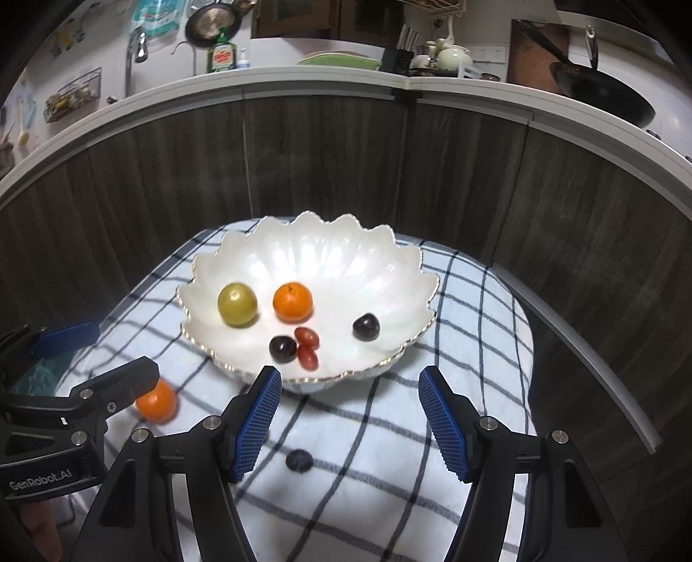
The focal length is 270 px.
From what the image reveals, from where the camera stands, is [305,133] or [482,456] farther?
[305,133]

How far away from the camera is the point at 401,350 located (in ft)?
0.685

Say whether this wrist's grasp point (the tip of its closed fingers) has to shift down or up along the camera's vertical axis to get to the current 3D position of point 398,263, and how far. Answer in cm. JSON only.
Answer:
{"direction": "up", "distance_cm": 8.1}

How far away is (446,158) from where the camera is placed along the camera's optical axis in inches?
21.75

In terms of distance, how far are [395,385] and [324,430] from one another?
3.24 inches

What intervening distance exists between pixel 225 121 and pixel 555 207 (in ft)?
2.248

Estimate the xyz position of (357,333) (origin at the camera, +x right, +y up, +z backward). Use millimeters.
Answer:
(8, -37, -283)

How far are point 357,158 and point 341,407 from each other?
636 mm

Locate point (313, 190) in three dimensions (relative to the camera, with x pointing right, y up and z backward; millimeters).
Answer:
(-95, 286, -660)

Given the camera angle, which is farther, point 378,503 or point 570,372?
point 570,372

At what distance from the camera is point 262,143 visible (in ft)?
1.709

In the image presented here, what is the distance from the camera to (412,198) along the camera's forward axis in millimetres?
720

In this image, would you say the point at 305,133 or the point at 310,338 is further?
the point at 305,133

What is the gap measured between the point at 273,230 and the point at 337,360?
0.714 ft

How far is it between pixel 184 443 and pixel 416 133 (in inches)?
30.32

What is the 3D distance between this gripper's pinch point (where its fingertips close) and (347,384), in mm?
131

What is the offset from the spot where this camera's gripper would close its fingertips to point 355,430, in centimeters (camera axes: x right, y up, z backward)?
(0.4, -7.9, -8.4)

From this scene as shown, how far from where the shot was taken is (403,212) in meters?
0.782

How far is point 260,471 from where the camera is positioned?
0.177 meters

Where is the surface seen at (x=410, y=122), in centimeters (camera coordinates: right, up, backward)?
(16.8, 48.9, -61.3)

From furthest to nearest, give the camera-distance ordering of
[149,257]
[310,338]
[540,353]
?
[149,257], [540,353], [310,338]

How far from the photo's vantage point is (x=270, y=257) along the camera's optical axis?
36.9 cm

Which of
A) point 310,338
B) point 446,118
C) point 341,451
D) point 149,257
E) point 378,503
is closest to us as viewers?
point 378,503

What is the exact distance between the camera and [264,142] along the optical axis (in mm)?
522

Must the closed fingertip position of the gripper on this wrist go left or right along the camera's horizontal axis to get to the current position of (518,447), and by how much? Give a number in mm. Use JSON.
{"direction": "right", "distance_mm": 51}

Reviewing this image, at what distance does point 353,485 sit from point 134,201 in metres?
0.688

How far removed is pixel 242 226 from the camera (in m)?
0.487
